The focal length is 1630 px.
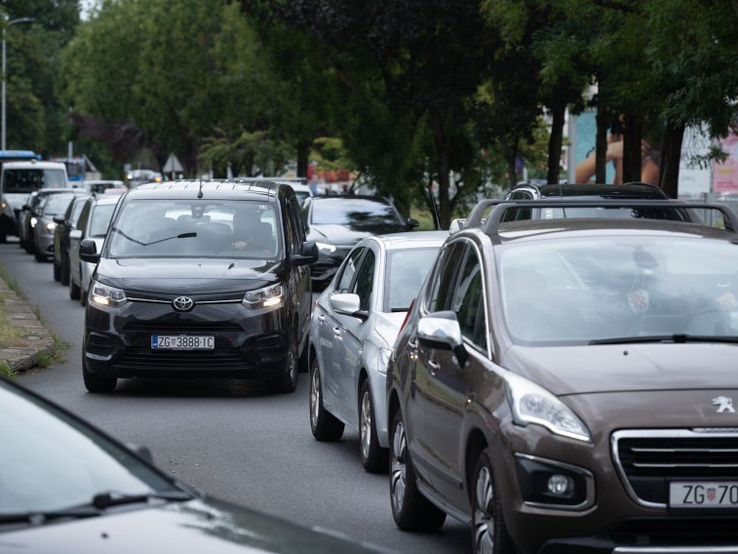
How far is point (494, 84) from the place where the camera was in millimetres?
35557

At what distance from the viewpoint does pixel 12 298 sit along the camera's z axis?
913 inches

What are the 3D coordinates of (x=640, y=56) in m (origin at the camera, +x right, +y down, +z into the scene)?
(4.29, -3.50, 25.82)

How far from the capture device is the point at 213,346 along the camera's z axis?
14112 millimetres

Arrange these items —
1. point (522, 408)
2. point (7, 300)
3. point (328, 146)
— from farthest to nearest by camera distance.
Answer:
point (328, 146)
point (7, 300)
point (522, 408)

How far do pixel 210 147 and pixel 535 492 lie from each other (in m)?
68.4

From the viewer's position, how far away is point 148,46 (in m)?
74.1

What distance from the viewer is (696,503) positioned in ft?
20.1

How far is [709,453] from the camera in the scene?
20.2ft

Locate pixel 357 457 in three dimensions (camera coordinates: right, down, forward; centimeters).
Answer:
(-8, 124, 1122)

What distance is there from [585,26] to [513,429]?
22.0m

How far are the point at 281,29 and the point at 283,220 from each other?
96.1 feet

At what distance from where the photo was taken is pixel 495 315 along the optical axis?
7.10 m

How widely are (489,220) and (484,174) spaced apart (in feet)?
124

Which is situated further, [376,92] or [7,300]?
[376,92]

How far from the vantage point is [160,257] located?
14.9 meters

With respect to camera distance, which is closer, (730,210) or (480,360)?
(480,360)

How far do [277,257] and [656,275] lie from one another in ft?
26.2

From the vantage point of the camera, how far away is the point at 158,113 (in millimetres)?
74833

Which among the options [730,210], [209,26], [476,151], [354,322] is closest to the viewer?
[730,210]

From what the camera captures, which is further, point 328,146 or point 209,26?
point 209,26

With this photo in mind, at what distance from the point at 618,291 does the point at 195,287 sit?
7.35 meters

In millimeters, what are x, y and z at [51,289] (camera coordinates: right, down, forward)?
(-5681, 218, 29168)
